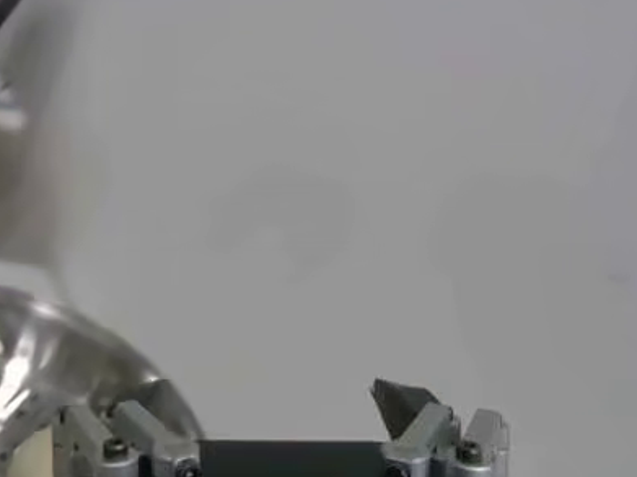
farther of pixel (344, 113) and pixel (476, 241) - Pixel (344, 113).
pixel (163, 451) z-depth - 14.2 cm.
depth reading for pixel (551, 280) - 40.4 cm.
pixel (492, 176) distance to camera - 44.7 cm.
